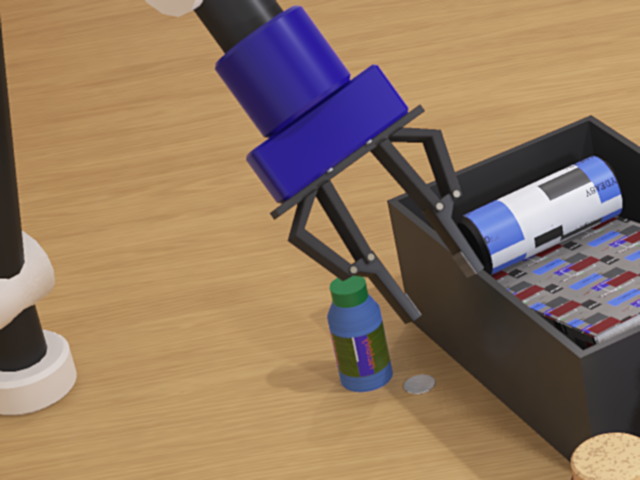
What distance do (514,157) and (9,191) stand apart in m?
0.423

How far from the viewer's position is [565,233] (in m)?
1.915

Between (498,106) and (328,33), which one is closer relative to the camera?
(498,106)

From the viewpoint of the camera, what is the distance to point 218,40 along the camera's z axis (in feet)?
5.204

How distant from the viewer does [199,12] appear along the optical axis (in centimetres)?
158.4

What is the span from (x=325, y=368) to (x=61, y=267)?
34.0 cm

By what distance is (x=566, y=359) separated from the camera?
1.726m

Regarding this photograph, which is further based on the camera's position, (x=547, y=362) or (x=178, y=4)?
(x=547, y=362)

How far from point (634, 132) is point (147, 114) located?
0.518 m

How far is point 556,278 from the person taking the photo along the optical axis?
187.1 cm

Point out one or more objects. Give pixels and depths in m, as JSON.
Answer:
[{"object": "can", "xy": [543, 214], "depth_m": 1.901}, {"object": "book", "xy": [583, 282], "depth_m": 1.849}]

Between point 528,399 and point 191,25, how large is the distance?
0.892m

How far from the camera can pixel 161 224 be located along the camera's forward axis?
7.286 ft

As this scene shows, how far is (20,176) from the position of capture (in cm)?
235.4

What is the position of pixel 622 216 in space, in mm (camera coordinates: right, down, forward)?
(258, -20, 2009)

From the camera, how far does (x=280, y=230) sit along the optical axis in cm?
217.2

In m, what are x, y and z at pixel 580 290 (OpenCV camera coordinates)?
(0.203, 0.039, 1.837)
